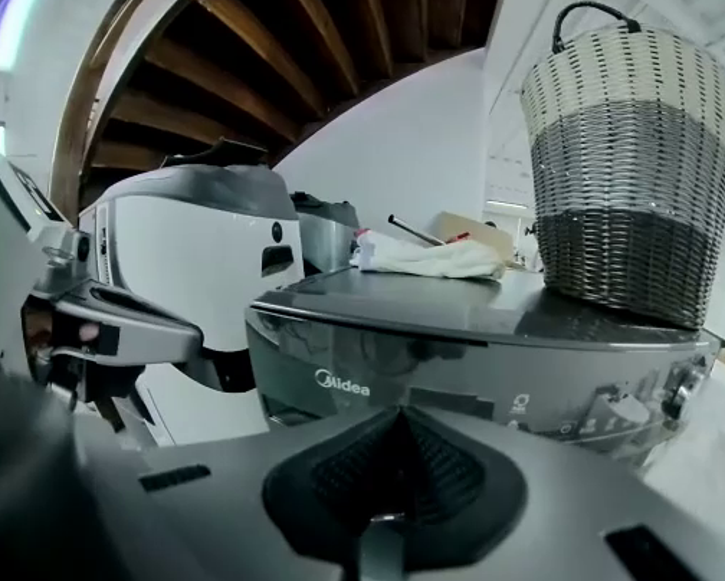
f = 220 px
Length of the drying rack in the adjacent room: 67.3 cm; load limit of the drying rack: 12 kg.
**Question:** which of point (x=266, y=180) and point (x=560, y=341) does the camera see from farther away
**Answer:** point (x=266, y=180)

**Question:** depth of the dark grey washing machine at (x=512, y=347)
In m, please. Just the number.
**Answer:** 0.121

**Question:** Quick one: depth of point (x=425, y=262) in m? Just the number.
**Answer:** 0.377

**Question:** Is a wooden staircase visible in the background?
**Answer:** Yes, a wooden staircase is visible.

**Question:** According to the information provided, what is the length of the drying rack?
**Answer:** It is 67.3 cm.

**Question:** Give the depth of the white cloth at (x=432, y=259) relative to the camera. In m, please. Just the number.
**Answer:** 0.376

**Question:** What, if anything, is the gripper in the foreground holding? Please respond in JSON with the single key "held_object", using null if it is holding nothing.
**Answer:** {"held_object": null}

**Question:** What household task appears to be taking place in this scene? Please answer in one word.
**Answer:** Laundry

